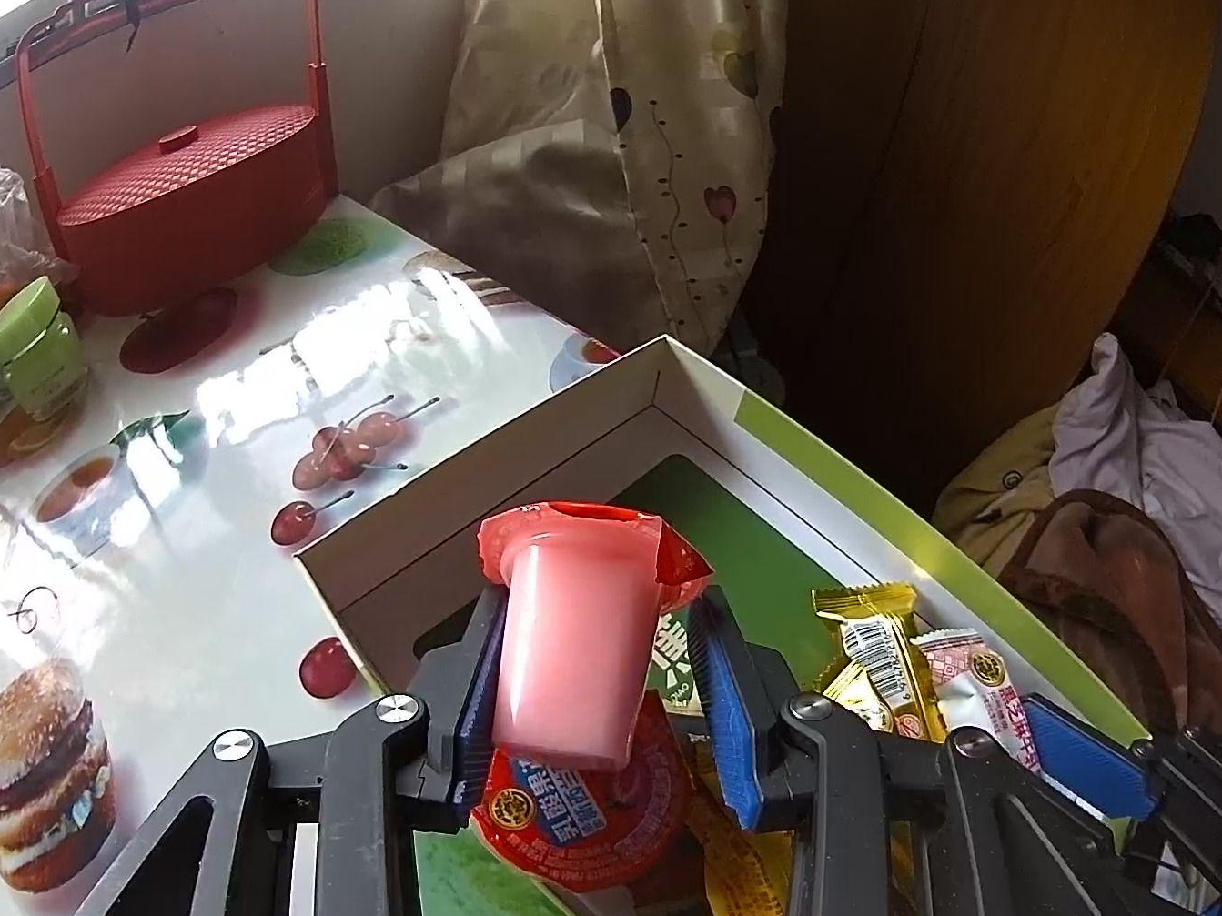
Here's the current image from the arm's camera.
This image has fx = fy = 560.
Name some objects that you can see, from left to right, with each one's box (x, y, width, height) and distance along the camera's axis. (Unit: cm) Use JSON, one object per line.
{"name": "red jelly cup", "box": [472, 692, 219, 200], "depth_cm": 9.1}
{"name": "yellow snack packet", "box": [813, 583, 133, 159], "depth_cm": 14.4}
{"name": "yellow snack packet", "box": [821, 659, 74, 74], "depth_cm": 12.3}
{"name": "pink snack packet", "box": [914, 629, 126, 142], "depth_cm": 12.0}

